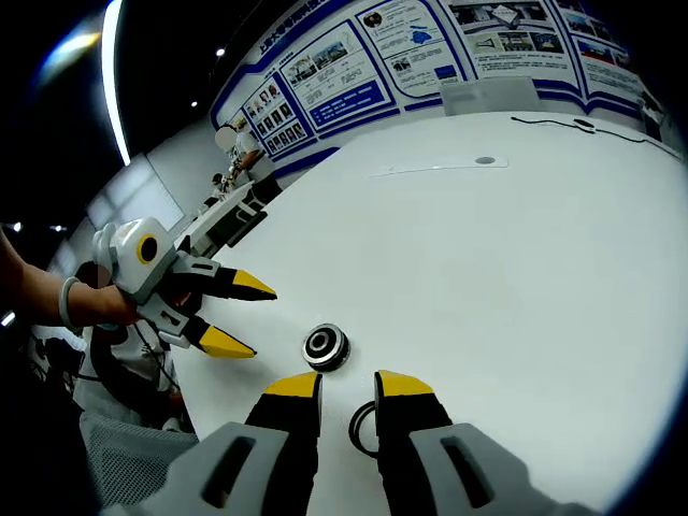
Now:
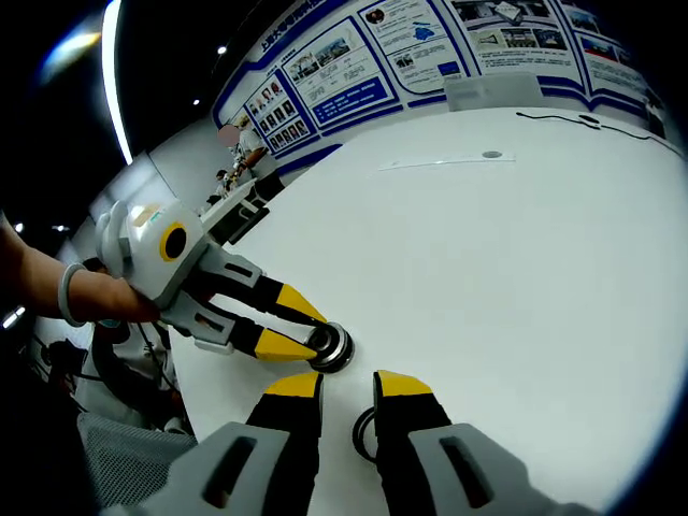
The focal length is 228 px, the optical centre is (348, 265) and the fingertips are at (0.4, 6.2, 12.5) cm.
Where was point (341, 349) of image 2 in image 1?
[338, 349]
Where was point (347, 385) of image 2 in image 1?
[346, 384]
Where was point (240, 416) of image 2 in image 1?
[239, 416]
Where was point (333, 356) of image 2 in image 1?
[330, 355]
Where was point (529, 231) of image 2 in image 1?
[521, 235]
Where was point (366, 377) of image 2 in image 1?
[364, 377]
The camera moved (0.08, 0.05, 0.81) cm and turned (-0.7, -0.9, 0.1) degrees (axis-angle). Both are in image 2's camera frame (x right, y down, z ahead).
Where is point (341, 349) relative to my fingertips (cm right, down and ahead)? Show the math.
In image 1: (338, 349)
Lens distortion: small
Without the rotation = (338, 349) rotated by (0.7, 0.9, -0.1) degrees = (342, 346)
Disparity in y = 346 - 349 = -3 px, too small to triangulate
Estimated depth ~ 16.8 cm
Right of the camera ~ -0.5 cm
Down from the camera ~ 6.5 cm
Offset = (right, down, depth) - fingertips = (-0.5, 6.5, 16.8) - (0.4, 6.2, 12.5) = (-0.9, 0.3, 4.3) cm
Would the fingertips close on that exact spot? no
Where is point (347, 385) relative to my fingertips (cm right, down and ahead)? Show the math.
In image 1: (346, 384)
Lens distortion: small
Without the rotation = (346, 384) rotated by (0.7, 0.9, -0.1) degrees = (350, 380)
Disparity in y = 380 - 385 = -5 px, too small to triangulate
Estimated depth ~ 16.0 cm
Right of the camera ~ 0.0 cm
Down from the camera ~ 9.3 cm
Offset = (right, down, depth) - fingertips = (0.0, 9.3, 16.0) - (0.4, 6.2, 12.5) = (-0.4, 3.1, 3.5) cm
Would the fingertips close on that exact spot? no
